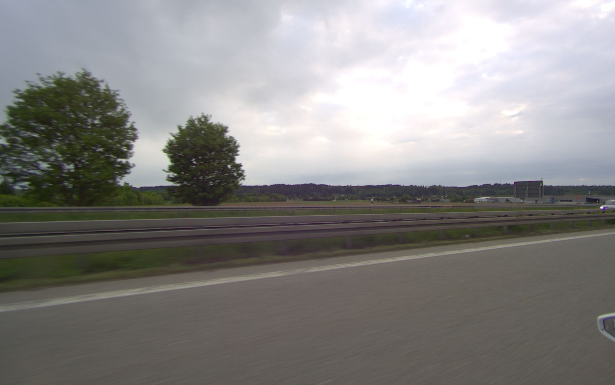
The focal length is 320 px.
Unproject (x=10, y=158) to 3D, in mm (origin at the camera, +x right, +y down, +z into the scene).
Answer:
(-19437, -2241, 20486)

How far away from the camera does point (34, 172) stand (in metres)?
22.6

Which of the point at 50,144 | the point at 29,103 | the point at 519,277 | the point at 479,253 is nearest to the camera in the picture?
the point at 519,277

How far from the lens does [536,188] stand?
48.2 metres

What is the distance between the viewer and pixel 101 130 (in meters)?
22.6

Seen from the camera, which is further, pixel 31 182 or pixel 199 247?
pixel 31 182

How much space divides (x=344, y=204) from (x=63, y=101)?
2133 centimetres

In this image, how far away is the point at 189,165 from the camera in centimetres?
2533

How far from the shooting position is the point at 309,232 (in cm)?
767

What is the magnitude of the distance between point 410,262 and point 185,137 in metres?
22.4

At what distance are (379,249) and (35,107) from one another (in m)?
26.3

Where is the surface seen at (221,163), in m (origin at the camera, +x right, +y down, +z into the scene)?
(-7.33, -2.46, 26.22)

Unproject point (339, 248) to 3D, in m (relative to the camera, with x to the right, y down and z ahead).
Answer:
(0.77, 1.34, 8.27)

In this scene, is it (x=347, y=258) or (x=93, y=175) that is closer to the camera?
(x=347, y=258)

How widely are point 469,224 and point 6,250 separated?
1193cm

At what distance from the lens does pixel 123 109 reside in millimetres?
25133

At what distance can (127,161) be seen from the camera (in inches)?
989

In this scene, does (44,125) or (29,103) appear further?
(44,125)

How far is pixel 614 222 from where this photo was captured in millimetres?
18759

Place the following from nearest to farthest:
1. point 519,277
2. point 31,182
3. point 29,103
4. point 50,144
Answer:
1. point 519,277
2. point 29,103
3. point 50,144
4. point 31,182

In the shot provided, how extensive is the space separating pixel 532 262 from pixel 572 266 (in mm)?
716

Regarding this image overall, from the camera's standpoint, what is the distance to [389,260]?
695 cm

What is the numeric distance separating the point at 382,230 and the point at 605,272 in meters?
4.67
